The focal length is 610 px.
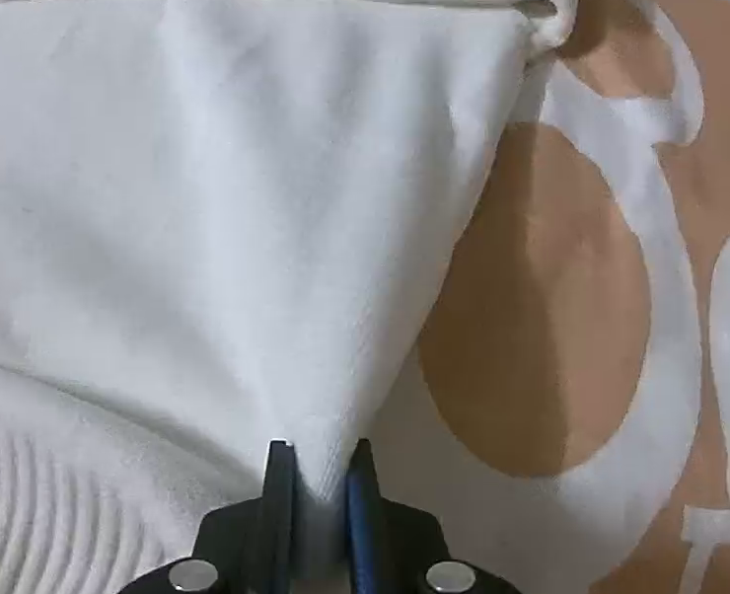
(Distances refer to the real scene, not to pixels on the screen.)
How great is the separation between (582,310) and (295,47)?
150mm

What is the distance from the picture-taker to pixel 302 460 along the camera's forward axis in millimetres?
130

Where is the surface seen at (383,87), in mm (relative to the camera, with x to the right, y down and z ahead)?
(8, -78, 219)

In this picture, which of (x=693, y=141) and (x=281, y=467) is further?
(x=693, y=141)

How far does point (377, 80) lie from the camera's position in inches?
8.72

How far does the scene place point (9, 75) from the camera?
0.233m

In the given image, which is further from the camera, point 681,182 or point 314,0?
point 314,0

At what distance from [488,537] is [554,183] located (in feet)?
0.413

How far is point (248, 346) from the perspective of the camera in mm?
161

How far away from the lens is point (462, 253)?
195 millimetres

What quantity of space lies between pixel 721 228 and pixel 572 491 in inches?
4.81

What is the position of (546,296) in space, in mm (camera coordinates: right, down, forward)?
(57, 0, 187)

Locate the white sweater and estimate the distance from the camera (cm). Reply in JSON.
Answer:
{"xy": [133, 192], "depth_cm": 19.4}

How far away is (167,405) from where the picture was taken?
15.6 cm

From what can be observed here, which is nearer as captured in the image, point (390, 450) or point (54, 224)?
point (390, 450)

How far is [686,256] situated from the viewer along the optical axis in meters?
0.197

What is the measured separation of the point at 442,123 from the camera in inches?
8.36

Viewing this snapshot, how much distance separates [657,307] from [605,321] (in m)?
0.022
